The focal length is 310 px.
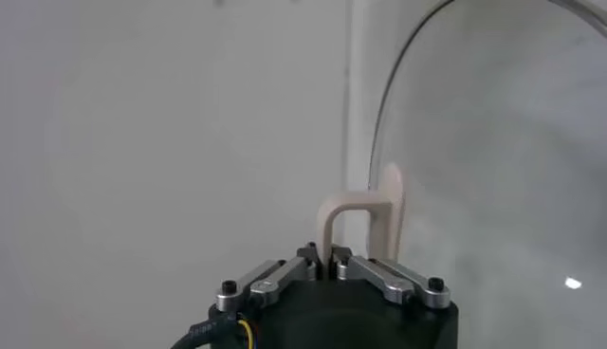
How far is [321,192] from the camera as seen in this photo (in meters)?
0.59

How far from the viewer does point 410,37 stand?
317 mm

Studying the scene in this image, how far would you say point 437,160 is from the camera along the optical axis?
0.921ft

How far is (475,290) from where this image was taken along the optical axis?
0.774 feet

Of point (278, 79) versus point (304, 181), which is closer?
point (278, 79)

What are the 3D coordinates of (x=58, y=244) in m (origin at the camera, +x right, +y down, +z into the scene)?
(-0.414, 0.111, 0.514)

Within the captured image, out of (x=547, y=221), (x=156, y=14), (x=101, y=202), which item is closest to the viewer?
(x=547, y=221)

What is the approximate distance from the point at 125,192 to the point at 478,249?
0.52m

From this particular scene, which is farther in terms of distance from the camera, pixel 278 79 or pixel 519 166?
pixel 278 79

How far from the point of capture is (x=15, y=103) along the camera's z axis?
0.46 m

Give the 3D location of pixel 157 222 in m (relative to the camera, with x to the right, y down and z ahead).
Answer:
(-0.259, 0.078, 0.540)

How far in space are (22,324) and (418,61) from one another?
735mm

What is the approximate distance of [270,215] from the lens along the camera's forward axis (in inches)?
22.88

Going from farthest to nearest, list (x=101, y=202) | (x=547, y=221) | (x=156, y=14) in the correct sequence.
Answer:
(x=101, y=202) > (x=156, y=14) > (x=547, y=221)

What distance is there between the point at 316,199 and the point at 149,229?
0.30 metres

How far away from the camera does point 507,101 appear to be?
0.663 ft

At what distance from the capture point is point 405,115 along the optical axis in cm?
33.9

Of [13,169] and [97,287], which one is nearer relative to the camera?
[13,169]

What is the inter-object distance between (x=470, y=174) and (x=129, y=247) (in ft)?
1.78

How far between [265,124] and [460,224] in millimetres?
375

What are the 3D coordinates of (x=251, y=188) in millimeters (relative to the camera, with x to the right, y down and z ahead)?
(-98, 19, 562)

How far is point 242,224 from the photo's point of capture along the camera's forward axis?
0.57m
